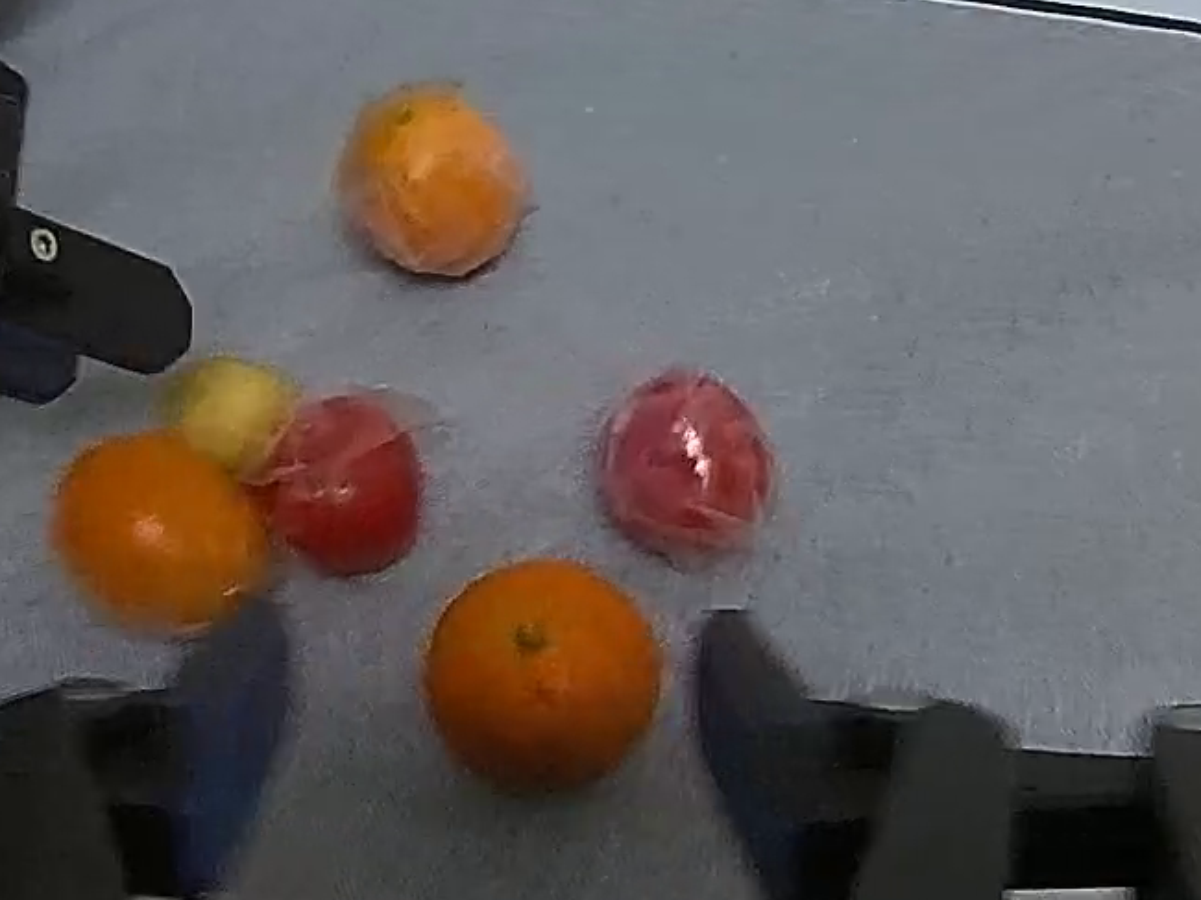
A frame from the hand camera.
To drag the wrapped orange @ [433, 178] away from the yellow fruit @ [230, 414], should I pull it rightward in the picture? yes
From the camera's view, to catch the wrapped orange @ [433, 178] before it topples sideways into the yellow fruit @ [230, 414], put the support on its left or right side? left
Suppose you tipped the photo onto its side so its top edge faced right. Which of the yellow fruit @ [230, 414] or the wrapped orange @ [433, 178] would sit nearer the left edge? the yellow fruit
